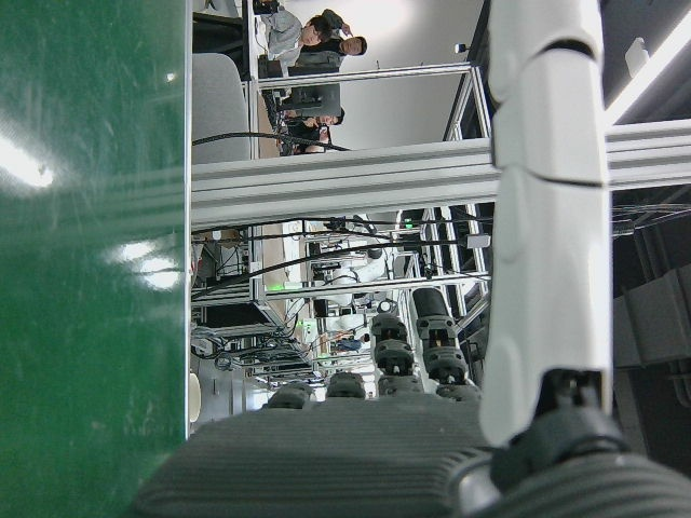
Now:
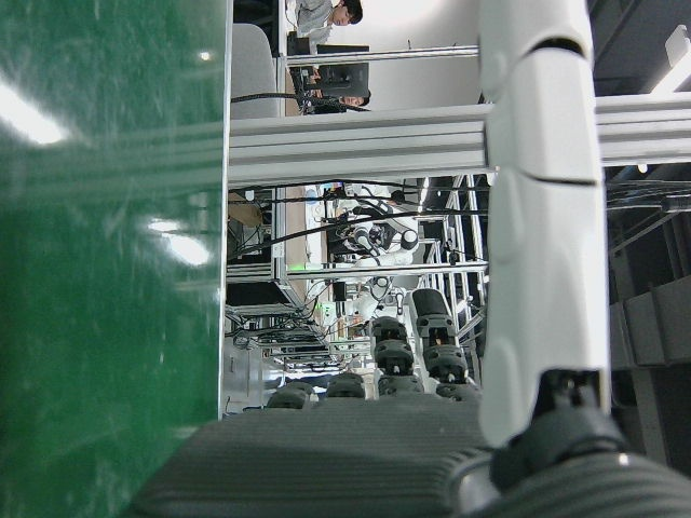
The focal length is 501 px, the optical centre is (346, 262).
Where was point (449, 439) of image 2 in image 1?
on the gripper
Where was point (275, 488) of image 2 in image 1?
on the gripper
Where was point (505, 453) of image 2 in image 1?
on the gripper
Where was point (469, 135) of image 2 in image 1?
[423, 171]
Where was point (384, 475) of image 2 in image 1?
on the gripper
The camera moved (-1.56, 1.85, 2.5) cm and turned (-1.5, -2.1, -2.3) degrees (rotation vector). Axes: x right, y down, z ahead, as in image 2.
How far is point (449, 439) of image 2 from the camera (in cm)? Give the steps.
In image 1: it moves with the camera, so can't triangulate
Depth by eye ≈ 8.7 cm
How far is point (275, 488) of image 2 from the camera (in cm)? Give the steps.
In image 1: it moves with the camera, so can't triangulate
Depth by eye ≈ 7.6 cm
